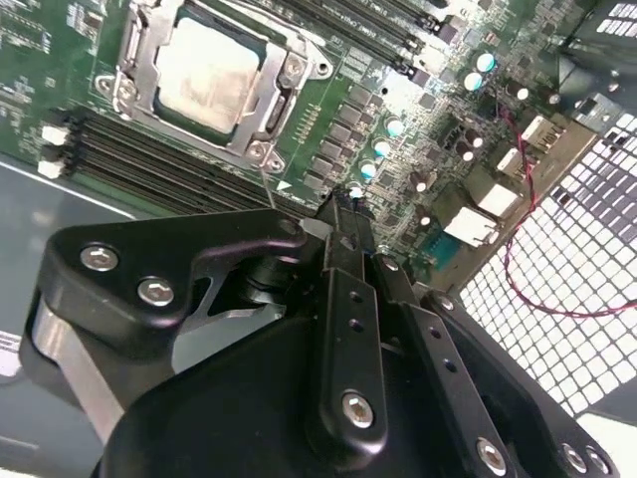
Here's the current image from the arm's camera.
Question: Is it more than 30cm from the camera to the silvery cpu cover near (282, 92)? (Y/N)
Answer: N

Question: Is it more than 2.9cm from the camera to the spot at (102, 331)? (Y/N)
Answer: Y

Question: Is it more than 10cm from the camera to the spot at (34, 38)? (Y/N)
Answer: Y

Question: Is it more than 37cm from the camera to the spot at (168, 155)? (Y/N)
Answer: N

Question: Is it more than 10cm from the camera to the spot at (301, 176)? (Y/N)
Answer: Y

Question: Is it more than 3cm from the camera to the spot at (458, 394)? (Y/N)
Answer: Y

